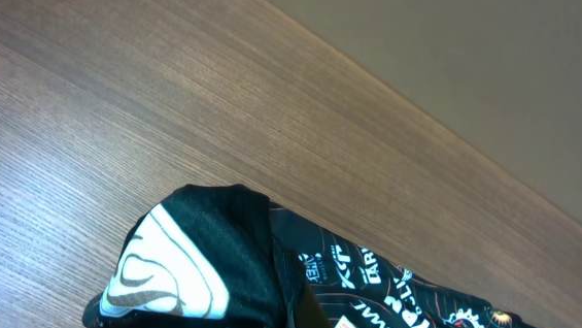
sensor-to-cloth at 386,289 distance ... 33.7 cm
sensor-to-spot at 1,188 distance ... 24.6 cm
sensor-to-spot at 498,168 distance ... 50.0 cm
sensor-to-spot at 421,32 distance ... 40.3 cm
